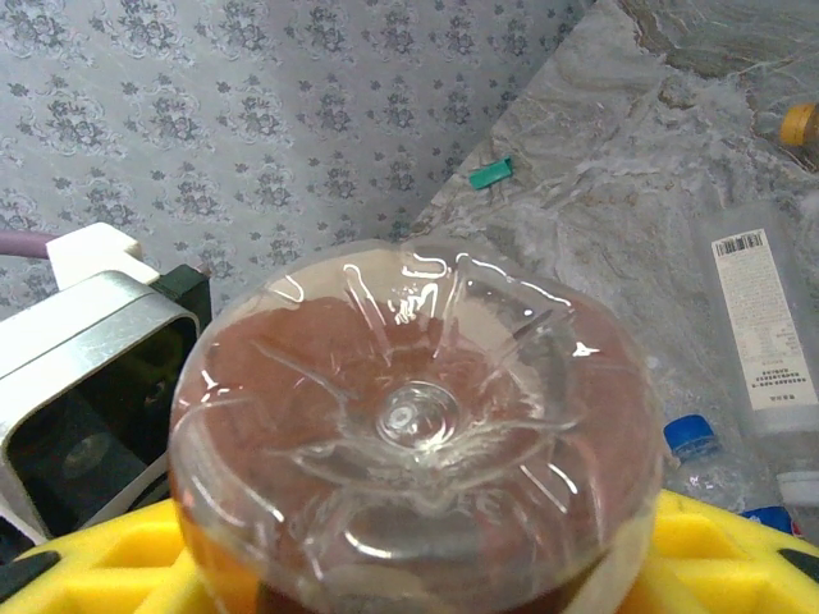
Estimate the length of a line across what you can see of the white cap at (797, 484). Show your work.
Physical span ~ 1.9 cm
Edges: (797, 472), (797, 504)
Apparent span = 504 - 472 = 32 px
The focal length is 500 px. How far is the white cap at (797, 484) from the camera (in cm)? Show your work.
Depth = focal length * physical span / apparent span = 500 * 1.9 / 32 = 29.7 cm
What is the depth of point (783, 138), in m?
0.385
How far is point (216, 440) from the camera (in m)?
0.060
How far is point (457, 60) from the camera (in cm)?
62.5
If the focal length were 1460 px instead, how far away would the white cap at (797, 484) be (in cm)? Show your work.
Depth = focal length * physical span / apparent span = 1460 * 1.9 / 32 = 86.7 cm
